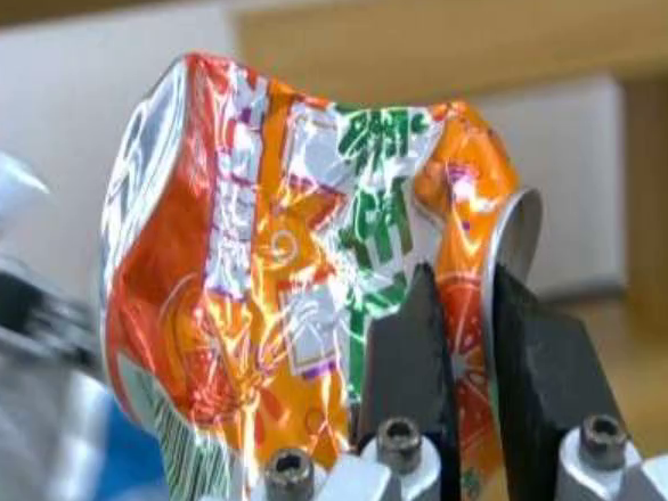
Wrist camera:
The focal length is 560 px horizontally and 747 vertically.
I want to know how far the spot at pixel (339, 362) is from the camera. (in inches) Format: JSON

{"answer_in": 5.8}

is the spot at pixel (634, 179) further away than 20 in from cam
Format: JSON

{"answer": true}

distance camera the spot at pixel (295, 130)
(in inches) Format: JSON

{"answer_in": 6.8}

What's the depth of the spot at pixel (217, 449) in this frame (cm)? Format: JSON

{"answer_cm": 15.4}

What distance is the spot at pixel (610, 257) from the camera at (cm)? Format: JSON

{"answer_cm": 119.3}

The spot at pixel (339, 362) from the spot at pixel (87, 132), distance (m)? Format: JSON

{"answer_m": 1.243}

